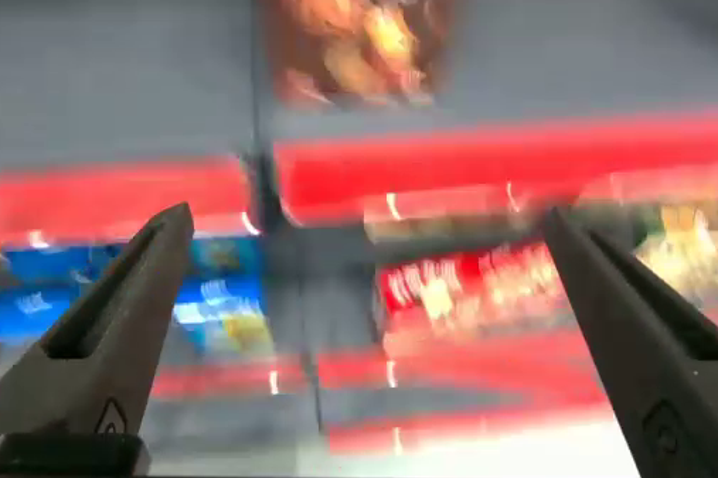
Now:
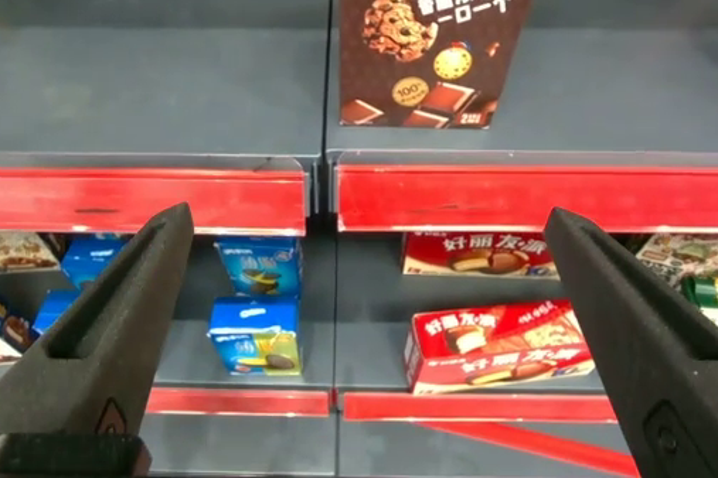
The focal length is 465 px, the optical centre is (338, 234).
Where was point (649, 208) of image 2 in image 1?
[601, 171]
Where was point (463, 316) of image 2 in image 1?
[425, 265]
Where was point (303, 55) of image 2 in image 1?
[233, 29]
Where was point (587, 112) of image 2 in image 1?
[536, 74]
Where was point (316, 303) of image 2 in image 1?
[280, 271]
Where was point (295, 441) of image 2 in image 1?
[276, 404]
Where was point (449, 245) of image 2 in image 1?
hidden
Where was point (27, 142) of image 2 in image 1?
out of view
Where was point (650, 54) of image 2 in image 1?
[598, 1]
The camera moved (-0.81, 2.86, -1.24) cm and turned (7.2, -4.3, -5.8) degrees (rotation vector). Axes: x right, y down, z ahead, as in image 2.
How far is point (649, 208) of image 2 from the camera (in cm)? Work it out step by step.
Match in image 1: (601, 171)
Lens distortion: small
With the camera's turn undone = (601, 171) rotated by (-7.2, 4.3, 5.8) degrees = (650, 258)
Shift in y = 258 − 208 = 50 px
Pixels from centre = 258 − 234 = 24 px
Depth = (focal length × move down − pixels from centre × move ahead) ÷ shift = (465 × 2.86 − 24 × (-1.24)) ÷ 50 = (1329.9 − (-29.76)) ÷ 50 = 1359.66 ÷ 50 = 27.2 cm
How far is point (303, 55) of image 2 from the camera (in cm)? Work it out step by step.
Match in image 1: (233, 29)
Lens distortion: small
With the camera's turn undone = (233, 29) rotated by (-7.2, 4.3, 5.8) degrees = (290, 90)
Shift in y = 90 − 55 = 35 px
Pixels from centre = 90 − 234 = -144 px
Depth = (focal length × move down − pixels from centre × move ahead) ÷ shift = (465 × 2.86 − (-144) × (-1.24)) ÷ 35 = (1329.9 − 178.56) ÷ 35 = 1151.34 ÷ 35 = 32.9 cm
